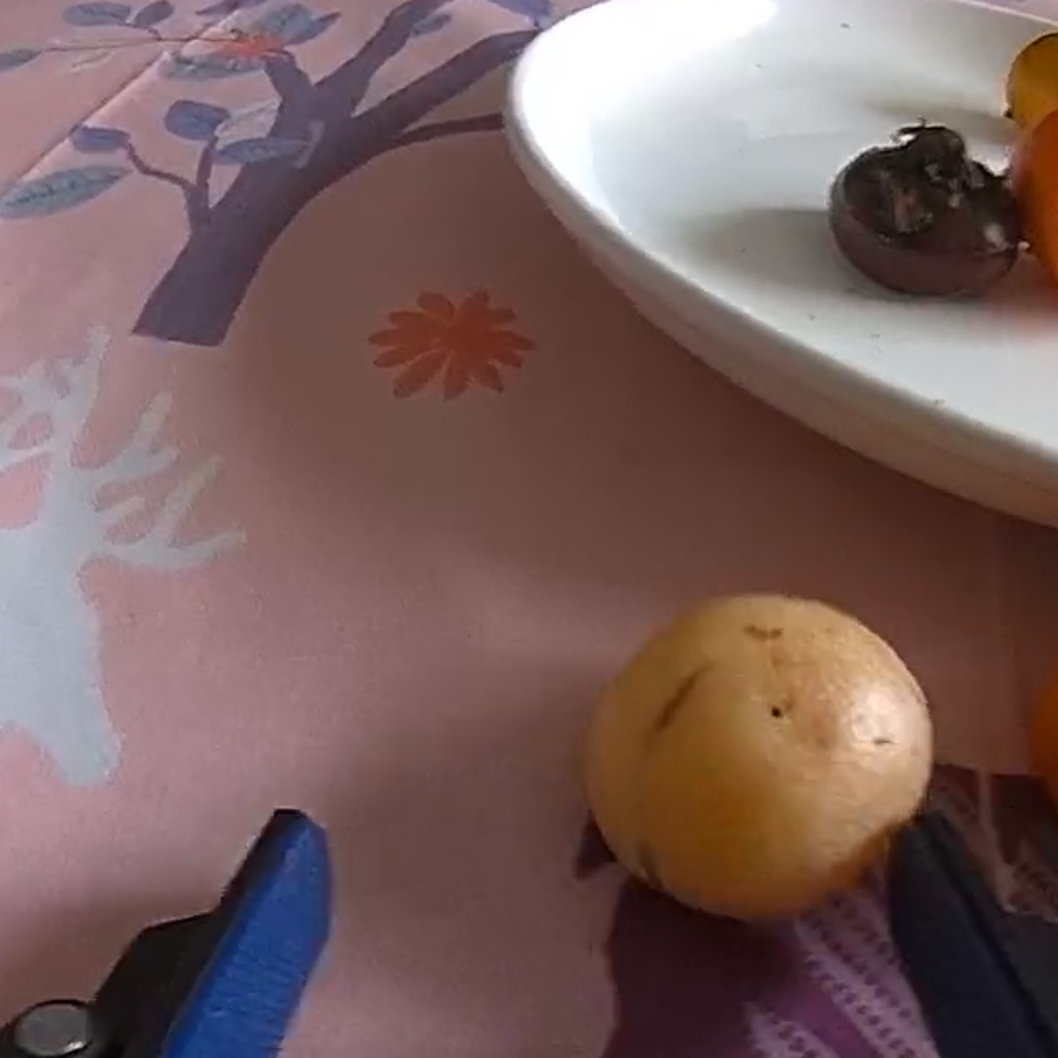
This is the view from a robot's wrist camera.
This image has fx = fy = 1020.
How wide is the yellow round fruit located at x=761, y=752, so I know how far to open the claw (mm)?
About 37 mm.
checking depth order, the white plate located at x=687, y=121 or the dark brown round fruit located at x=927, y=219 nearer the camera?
The dark brown round fruit.
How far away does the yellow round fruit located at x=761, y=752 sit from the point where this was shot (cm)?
About 11.0 cm.
